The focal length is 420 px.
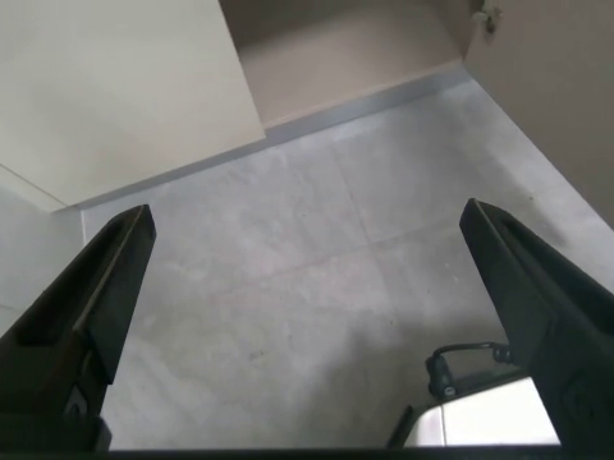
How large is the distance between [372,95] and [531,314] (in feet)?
2.35

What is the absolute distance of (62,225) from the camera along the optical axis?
2.598 feet

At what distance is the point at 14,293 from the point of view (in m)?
0.62

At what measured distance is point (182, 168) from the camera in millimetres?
857

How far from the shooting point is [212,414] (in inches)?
29.71

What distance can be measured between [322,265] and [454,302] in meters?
0.25

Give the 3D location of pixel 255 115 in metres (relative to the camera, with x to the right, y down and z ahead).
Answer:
(-0.092, -0.200, 0.728)

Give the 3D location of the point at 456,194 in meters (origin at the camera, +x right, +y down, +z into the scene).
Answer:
(0.293, -0.069, 0.841)

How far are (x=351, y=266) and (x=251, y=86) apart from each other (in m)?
0.39

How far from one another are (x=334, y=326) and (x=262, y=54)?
1.717ft

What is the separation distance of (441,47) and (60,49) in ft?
2.02

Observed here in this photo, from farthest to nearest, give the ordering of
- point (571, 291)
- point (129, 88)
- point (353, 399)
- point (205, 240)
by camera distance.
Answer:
point (205, 240)
point (353, 399)
point (129, 88)
point (571, 291)

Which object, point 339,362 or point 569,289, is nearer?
point 569,289

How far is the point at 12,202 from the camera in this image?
26.33 inches

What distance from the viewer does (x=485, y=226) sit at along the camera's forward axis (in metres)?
0.12

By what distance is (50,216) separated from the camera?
765 mm

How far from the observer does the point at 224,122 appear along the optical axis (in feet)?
2.35

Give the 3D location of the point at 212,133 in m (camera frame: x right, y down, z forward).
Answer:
(-0.169, -0.172, 0.735)

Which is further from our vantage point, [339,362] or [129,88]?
[339,362]

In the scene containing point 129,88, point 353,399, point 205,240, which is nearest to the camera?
point 129,88

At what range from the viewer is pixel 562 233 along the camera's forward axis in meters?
0.80

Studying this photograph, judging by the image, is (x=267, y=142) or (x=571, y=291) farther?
(x=267, y=142)

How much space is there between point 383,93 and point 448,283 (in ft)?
1.21
